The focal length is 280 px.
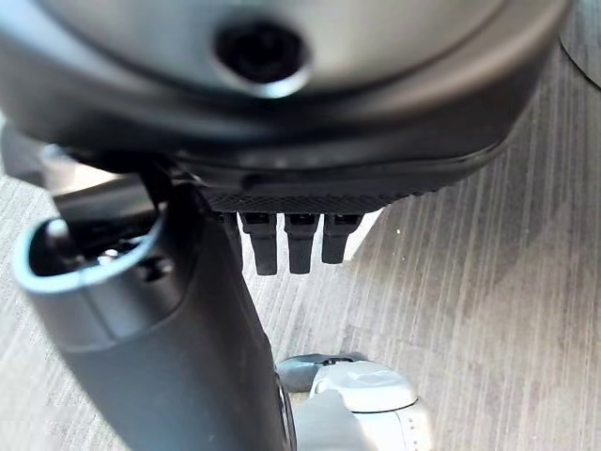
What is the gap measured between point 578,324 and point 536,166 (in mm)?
365

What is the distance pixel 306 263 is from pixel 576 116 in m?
0.922

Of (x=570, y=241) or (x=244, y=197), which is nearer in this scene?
(x=244, y=197)

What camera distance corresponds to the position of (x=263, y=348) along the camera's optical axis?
7.9 cm

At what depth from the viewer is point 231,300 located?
0.062m

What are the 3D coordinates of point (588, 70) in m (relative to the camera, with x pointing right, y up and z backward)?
(0.753, 0.428, -0.721)

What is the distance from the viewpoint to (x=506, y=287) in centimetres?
62.3

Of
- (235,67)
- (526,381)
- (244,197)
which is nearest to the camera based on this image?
(235,67)

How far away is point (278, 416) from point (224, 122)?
7.9cm

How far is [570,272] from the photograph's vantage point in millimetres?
622

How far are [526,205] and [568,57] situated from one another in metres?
0.446

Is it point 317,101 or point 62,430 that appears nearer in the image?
point 317,101

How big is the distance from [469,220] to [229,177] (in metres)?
0.719

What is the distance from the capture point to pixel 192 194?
6.1cm

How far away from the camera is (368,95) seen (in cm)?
5.2

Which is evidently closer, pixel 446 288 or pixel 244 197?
pixel 244 197

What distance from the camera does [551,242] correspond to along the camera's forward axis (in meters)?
0.638

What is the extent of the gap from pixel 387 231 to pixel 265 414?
2.060 feet

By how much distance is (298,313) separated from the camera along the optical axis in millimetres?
635

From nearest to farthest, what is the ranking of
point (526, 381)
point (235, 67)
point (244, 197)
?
point (235, 67)
point (244, 197)
point (526, 381)

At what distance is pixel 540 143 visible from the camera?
27.19 inches

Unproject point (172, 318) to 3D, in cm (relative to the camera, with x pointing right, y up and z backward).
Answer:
(-2.1, -1.4, -4.7)

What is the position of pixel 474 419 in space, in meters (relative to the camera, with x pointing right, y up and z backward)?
(0.357, -0.376, -0.577)
